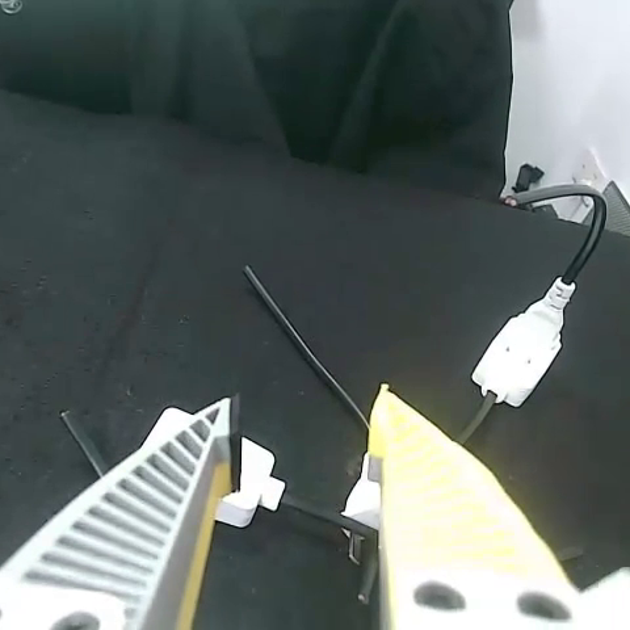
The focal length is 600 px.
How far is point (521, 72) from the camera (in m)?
1.625
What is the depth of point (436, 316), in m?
0.343
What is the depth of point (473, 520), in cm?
9.2
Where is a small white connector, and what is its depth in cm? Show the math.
Position in the image: (521, 353)
Opposite edges: (494, 393), (566, 285)
Span in pixels = √((566 - 494)² + (393 - 285)²) = 130 px
True span ≈ 6.3 cm
Depth = focal length · true span / span in pixels = 600 · 6.3 / 130 = 29.1 cm
